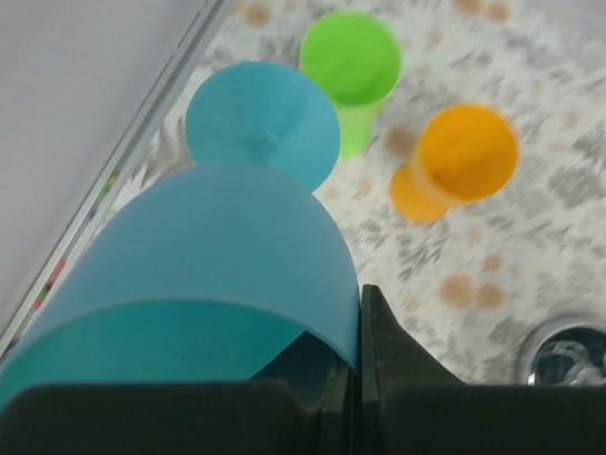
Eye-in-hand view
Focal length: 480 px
> Camera-wise, the point at (450, 299) or the point at (397, 353), which is closer?
point at (397, 353)
> What depth would a depth sensor at the camera report for the point at (129, 138), in centimeters? Leave out the unit.
55.4
> So is the point at (59, 174) further from the camera than 30 centimetres, would you say?
Yes.
> What's the camera depth reading for the point at (494, 47), in centimeters? Leave out the unit.
56.0
> Could you tell me how far apart the point at (494, 47) and the point at (397, 353) really are, in centimeters? Leave out the unit.
57.3
